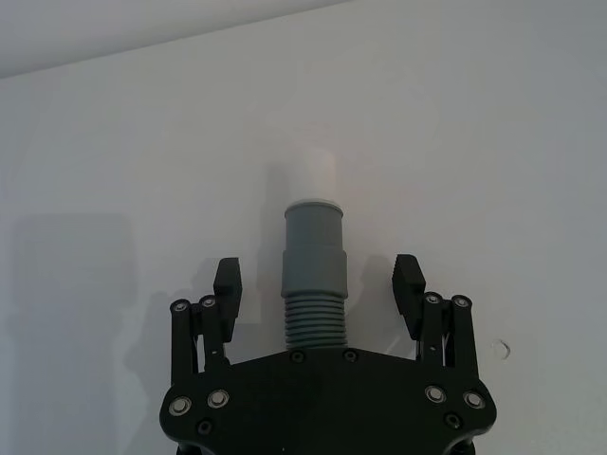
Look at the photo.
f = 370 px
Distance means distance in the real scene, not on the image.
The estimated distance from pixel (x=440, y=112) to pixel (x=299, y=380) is 18.0 cm.
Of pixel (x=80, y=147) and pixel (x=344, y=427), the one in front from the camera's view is pixel (x=344, y=427).
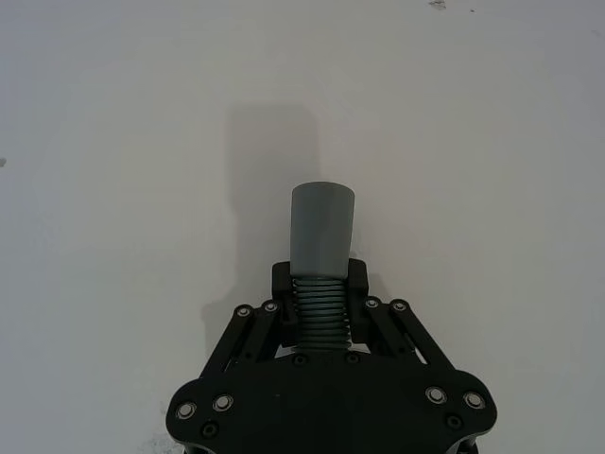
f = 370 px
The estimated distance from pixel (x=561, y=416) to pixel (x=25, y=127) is 29.9 cm.
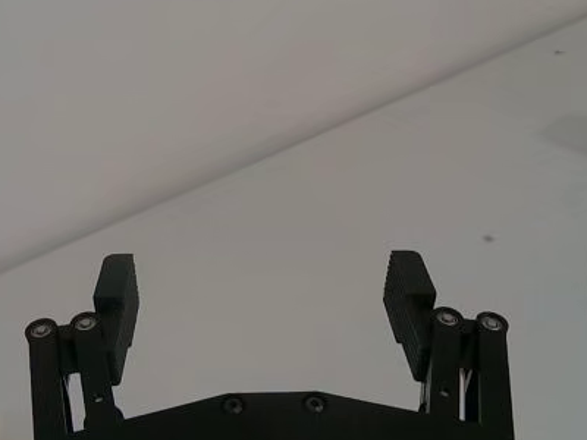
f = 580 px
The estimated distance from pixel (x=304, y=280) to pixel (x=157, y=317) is 9.4 cm.
